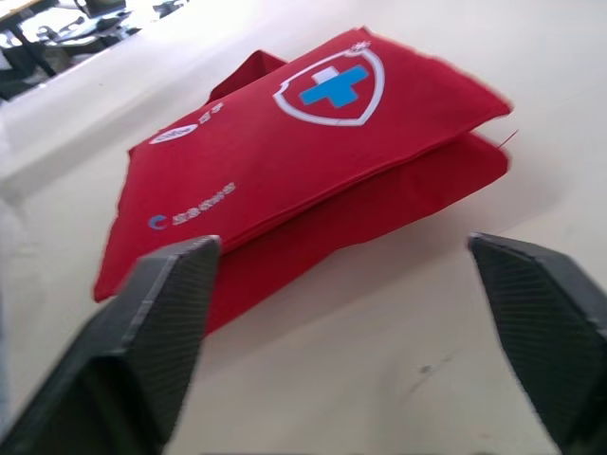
closer: the point at (362, 96) or the point at (200, 260) = The point at (200, 260)
the point at (315, 85) depth = 7.9 inches
the point at (430, 89) z distance from camera = 6.7 inches
the point at (350, 188) depth (from camera) = 6.4 inches
the point at (35, 276) depth estimate = 11.3 inches
the point at (200, 264) distance to camera = 3.4 inches
line length the point at (315, 85) to the point at (200, 264) = 5.7 inches
